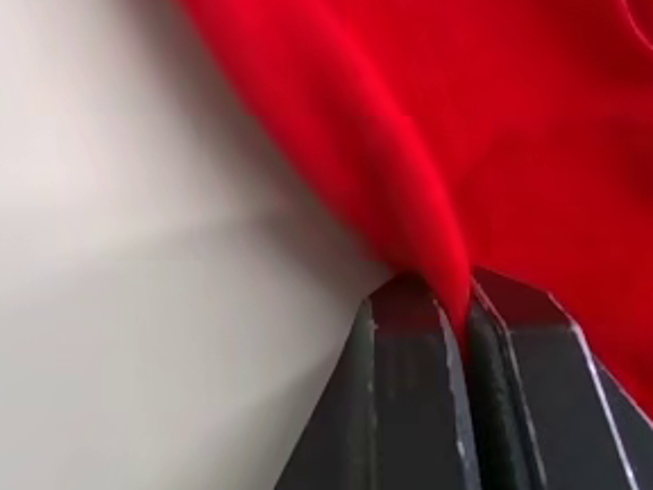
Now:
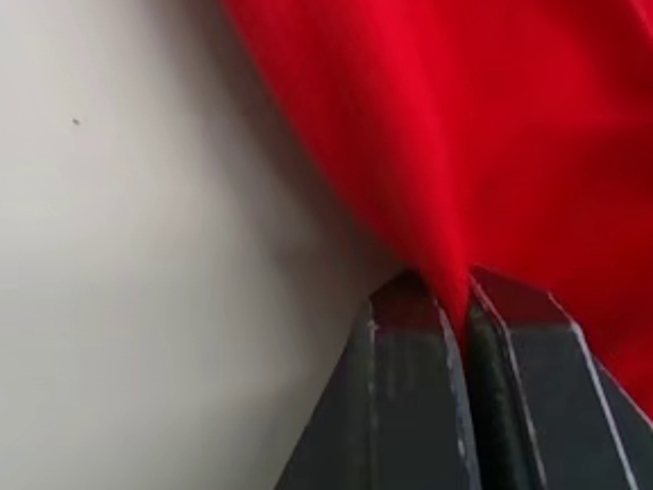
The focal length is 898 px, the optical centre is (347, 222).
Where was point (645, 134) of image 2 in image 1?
moved
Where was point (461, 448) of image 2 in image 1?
on the gripper
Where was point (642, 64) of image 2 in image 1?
moved
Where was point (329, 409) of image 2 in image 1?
on the gripper
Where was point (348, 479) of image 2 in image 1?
on the gripper
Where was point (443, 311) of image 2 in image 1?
on the gripper
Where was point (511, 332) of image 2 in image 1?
on the gripper
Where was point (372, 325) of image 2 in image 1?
on the gripper
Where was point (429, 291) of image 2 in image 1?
on the gripper
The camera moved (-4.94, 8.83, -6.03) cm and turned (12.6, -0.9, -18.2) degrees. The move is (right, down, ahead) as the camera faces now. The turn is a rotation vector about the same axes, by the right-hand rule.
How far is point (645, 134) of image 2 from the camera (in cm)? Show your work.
In image 1: it moved, so can't triangulate
Depth ≈ 10.8 cm
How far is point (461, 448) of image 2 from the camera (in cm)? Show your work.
In image 1: it moves with the camera, so can't triangulate
Depth ≈ 6.4 cm
